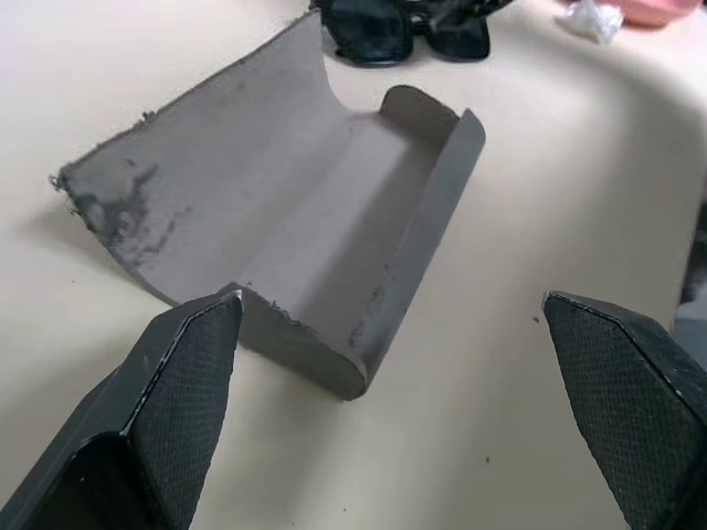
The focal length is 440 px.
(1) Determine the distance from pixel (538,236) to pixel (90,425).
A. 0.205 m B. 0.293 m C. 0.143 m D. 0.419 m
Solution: A
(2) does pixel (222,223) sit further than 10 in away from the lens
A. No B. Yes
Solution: A
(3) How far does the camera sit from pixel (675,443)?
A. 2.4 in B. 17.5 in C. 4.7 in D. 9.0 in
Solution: A
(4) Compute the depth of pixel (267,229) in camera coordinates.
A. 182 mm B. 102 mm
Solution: A
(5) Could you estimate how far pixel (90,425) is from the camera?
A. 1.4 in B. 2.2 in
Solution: B
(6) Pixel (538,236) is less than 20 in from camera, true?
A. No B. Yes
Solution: B
